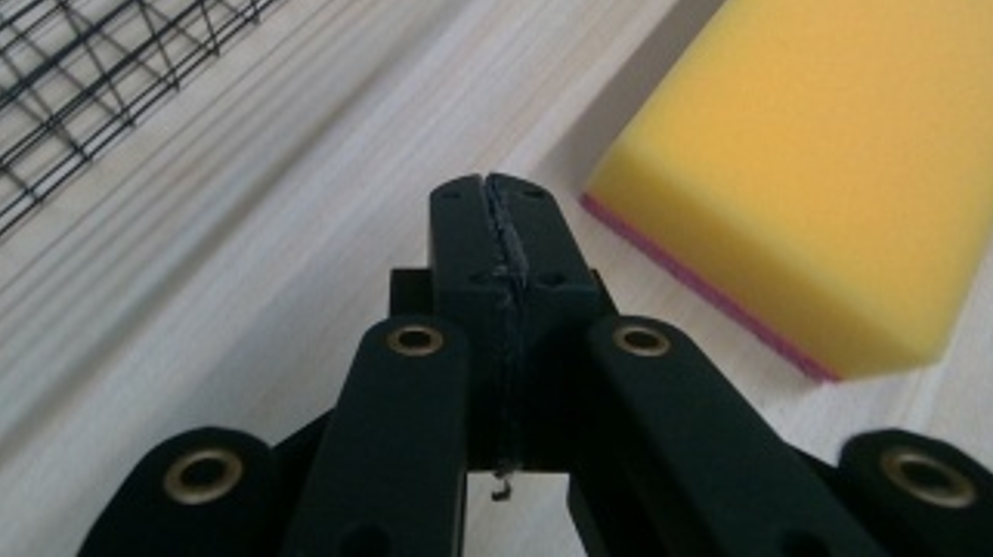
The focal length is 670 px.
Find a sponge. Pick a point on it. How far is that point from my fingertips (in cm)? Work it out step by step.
Where the fingertips would meet: pixel (484, 230), depth ≈ 11.4 cm
Sponge: pixel (836, 125), depth ≈ 13.9 cm
Ahead = object depth - fingertip depth = 13.9 - 11.4 = 2.5 cm
Right of the fingertips ≈ 7.6 cm
Down from the fingertips ≈ -2.0 cm
Total distance = sqrt(ahead^2 + right^2 + down^2) = sqrt(2.5^2 + 7.6^2 + (-2.0)^2) = 8.2 cm
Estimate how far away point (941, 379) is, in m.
0.151
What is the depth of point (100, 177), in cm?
15.5
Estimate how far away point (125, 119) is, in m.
0.162
